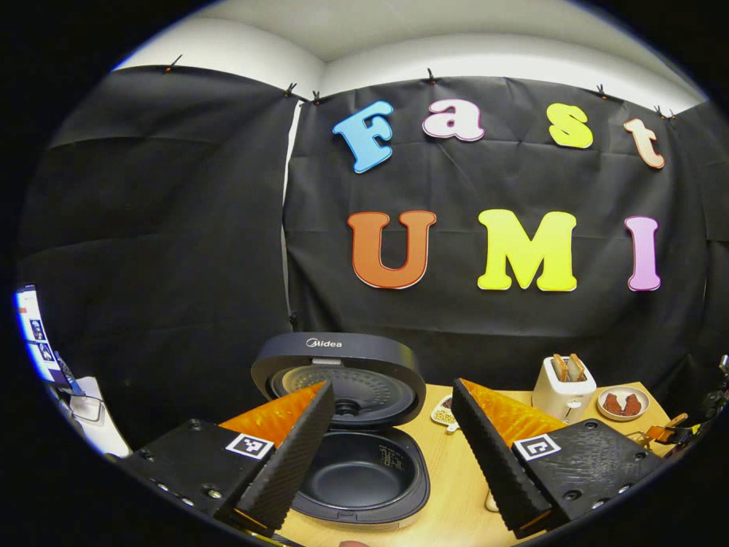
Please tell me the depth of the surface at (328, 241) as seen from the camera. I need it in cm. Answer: Close to 95 cm.
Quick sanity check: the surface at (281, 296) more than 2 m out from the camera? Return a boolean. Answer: false
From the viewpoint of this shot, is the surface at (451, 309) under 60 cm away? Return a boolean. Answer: false
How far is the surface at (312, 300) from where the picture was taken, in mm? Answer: Roughly 993 mm from the viewpoint.
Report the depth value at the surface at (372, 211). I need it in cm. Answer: About 89 cm from the camera.
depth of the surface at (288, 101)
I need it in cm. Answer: The depth is 89 cm.
